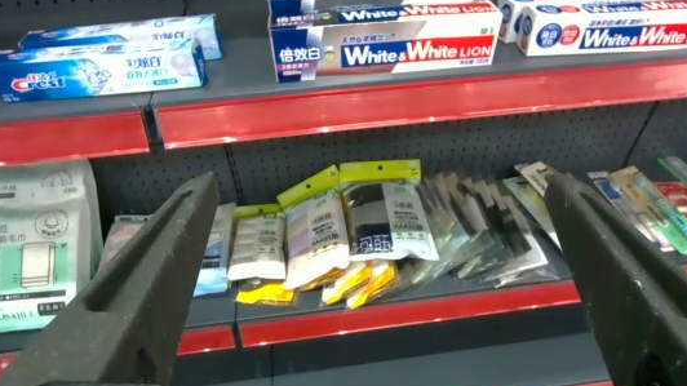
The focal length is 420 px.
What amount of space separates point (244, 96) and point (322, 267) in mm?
352

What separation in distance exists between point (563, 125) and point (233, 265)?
70.6 centimetres

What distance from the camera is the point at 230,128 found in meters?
0.423

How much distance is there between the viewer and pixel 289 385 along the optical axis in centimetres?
97.8

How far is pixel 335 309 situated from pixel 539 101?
438 mm

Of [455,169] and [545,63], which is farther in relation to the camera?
[455,169]

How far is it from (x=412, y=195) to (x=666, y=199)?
54.2cm

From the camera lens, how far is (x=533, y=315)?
1.004m

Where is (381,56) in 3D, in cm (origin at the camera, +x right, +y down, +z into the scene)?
(3.7, -13.6, 42.9)

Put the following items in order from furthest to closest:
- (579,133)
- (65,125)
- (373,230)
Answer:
(579,133) > (373,230) > (65,125)

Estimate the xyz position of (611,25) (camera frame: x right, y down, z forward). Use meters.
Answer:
(0.279, -0.175, 0.451)

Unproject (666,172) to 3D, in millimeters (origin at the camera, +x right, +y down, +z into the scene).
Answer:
(713, -45, 945)

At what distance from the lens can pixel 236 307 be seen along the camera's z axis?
2.346 feet

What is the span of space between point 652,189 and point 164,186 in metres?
0.981

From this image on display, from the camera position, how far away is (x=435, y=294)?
2.284ft

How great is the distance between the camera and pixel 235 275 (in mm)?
717

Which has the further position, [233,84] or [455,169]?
[455,169]

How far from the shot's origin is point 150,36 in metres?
0.444

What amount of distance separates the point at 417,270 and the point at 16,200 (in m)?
0.690

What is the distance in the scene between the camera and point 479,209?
80.1cm

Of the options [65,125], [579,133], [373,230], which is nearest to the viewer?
[65,125]

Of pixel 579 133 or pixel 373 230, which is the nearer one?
pixel 373 230

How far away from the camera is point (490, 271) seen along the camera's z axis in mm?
717
